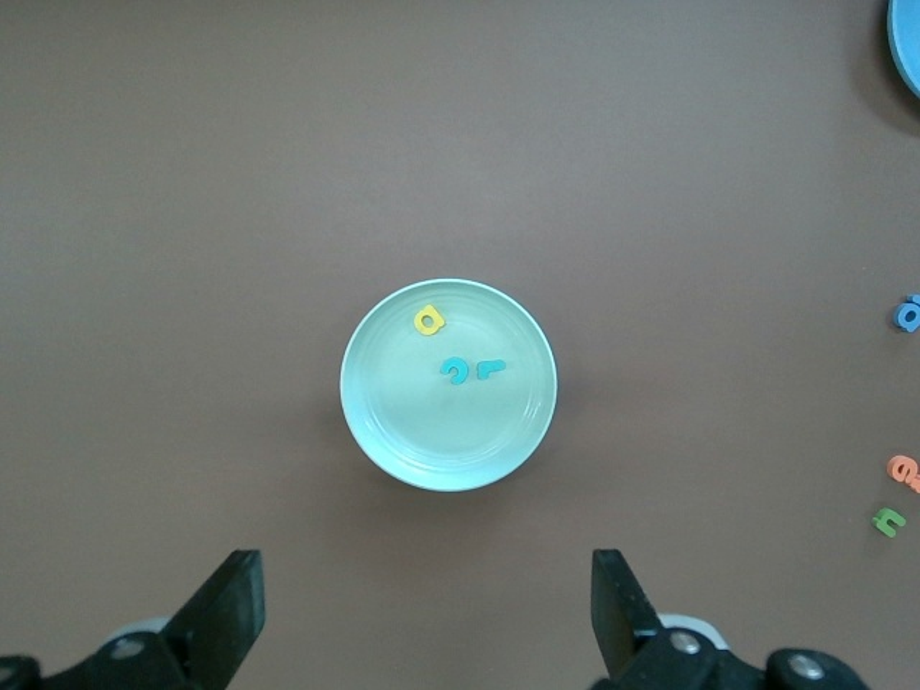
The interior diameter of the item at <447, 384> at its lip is 185 mm.
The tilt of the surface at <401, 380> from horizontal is 1 degree.
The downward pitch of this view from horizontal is 83 degrees.
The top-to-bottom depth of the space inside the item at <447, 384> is 21 mm.
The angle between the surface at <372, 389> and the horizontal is 26 degrees.
